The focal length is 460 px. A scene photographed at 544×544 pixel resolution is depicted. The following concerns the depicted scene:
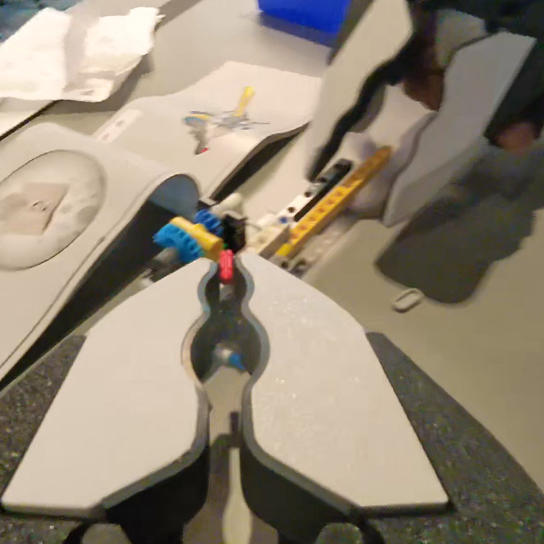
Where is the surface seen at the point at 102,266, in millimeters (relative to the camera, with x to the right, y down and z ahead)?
(-99, -2, 256)

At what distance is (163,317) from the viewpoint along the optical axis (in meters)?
0.098

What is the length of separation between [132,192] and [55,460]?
19.4 cm

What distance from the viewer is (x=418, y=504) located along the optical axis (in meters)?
0.064

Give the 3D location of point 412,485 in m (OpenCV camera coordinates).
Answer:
(0.020, 0.031, 0.067)

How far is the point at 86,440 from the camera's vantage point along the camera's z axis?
0.069 m

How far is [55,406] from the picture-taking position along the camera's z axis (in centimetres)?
7.4

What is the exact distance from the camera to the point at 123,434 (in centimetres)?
7.1

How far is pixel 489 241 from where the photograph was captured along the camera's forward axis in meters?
0.253

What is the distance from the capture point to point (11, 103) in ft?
1.349

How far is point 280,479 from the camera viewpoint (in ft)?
0.218

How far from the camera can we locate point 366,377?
0.086m

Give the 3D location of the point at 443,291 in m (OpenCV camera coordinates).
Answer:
(0.082, 0.011, 0.231)
